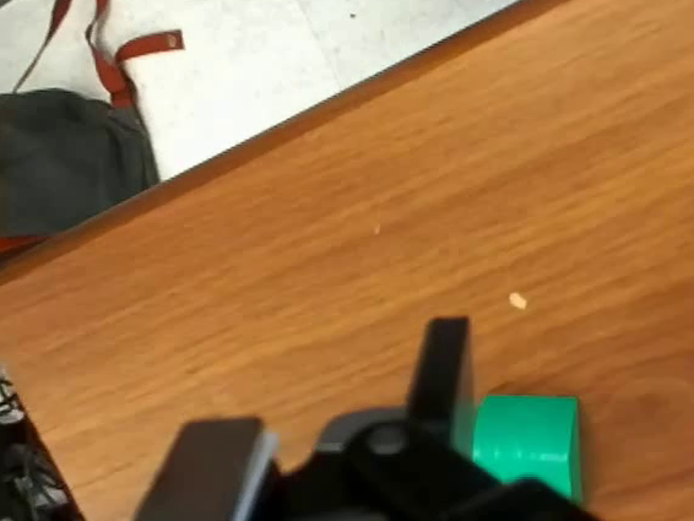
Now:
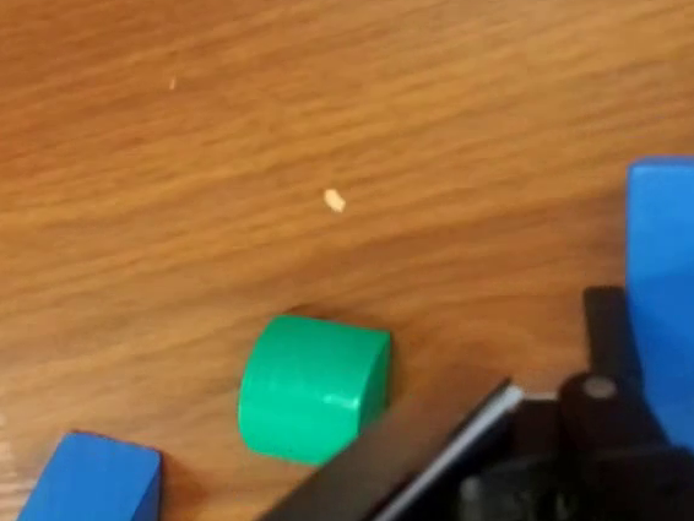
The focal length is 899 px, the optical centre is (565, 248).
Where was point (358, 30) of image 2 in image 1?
[520, 169]
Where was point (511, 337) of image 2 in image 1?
[674, 387]
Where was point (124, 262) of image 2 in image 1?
[353, 370]
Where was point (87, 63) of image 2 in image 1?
[307, 223]
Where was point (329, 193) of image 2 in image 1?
[512, 296]
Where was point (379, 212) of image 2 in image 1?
[555, 305]
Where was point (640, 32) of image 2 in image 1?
out of view
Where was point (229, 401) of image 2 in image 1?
hidden
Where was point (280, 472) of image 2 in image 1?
hidden
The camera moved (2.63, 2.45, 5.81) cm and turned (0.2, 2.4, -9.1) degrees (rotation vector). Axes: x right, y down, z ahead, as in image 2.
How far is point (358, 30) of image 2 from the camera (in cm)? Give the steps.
Same point in image 1: (520, 169)
Lens distortion: small
Corrected for the turn = (520, 169) rotated by (-0.2, -2.4, 9.1) degrees = (495, 163)
Shift in x = 495 - 358 = 137 px
Pixels from centre = 495 - 565 = -70 px
Depth = (focal length · move right - pixels from centre · move ahead) / shift = (899 · 2.63 - (-70) · 5.81) / 137 = (2364.37 - (-406.7)) / 137 = 2771.07 / 137 = 20.2 cm
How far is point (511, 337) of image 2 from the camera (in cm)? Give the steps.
Same point in image 1: (674, 387)
Lens distortion: small
Corrected for the turn = (674, 387) rotated by (-0.2, -2.4, 9.1) degrees = (613, 402)
Shift in x = 613 - 511 = 102 px
Pixels from centre = 613 - 565 = 48 px
Depth = (focal length · move right - pixels from centre · move ahead) / shift = (899 · 2.63 - 48 · 5.81) / 102 = (2364.37 - 278.88) / 102 = 2085.49 / 102 = 20.4 cm
